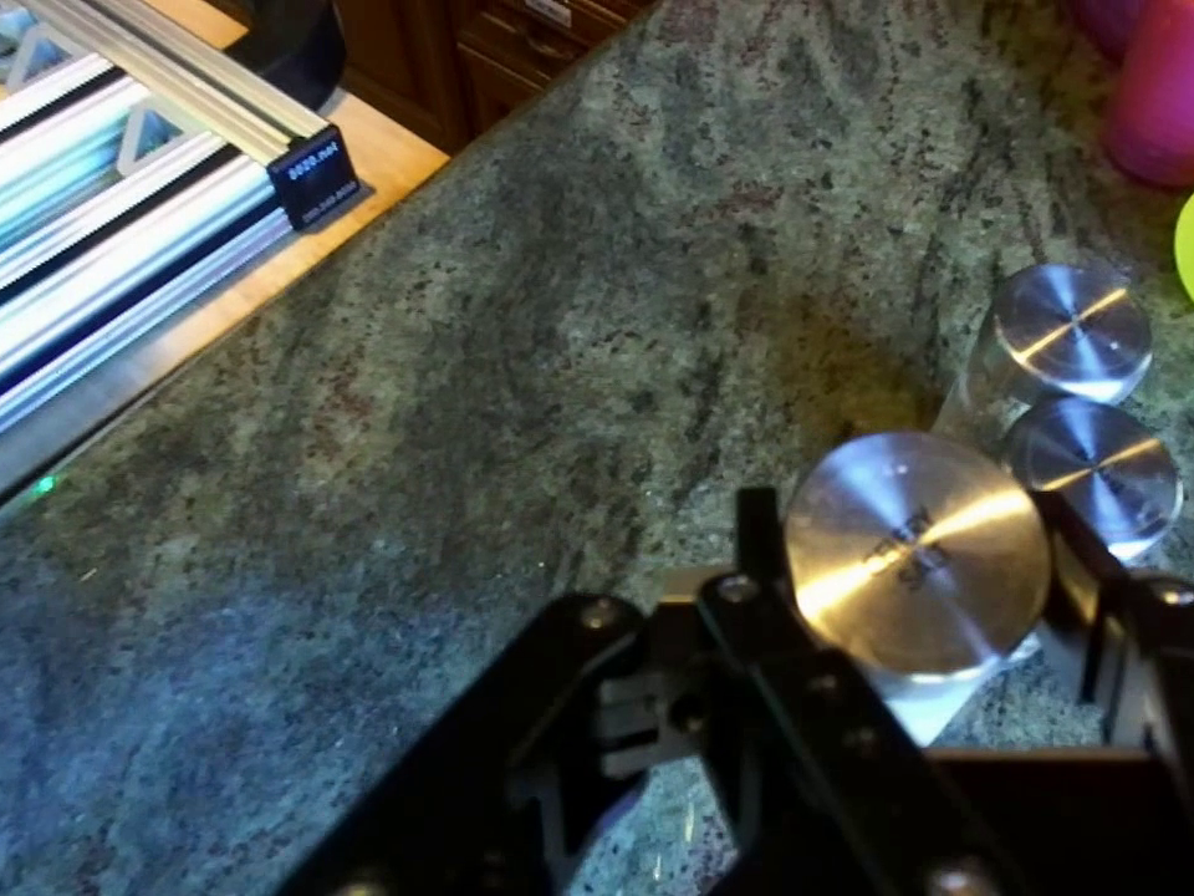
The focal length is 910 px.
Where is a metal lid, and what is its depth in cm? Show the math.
Pixel: (1078, 452)
Opposite edges: (1028, 412), (1171, 524)
Apparent size = √((1171 − 1028)² + (524 − 412)²) = 182 px
True size ≈ 4.2 cm
Distance from the camera = focal length × true size ÷ apparent size = 910 × 4.2 ÷ 182 = 21.0 cm
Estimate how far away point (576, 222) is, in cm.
37.2
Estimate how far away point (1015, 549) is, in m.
0.145
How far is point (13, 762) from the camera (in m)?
0.255
